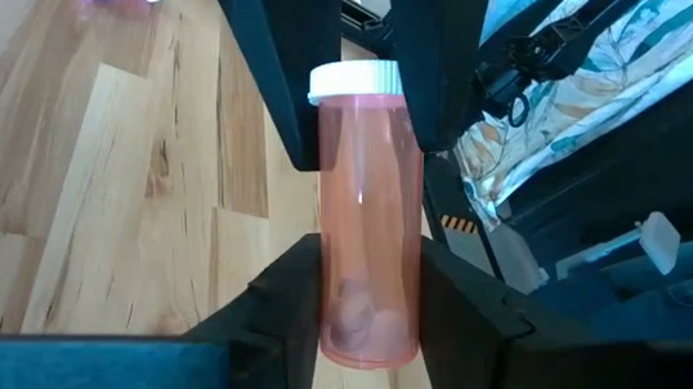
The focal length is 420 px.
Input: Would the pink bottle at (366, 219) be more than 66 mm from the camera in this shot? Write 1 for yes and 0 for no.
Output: 1
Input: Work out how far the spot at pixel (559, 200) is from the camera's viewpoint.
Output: 2163 mm
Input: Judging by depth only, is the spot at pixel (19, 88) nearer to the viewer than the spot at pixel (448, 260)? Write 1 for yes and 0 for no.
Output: 0
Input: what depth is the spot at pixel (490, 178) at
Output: 2580 mm
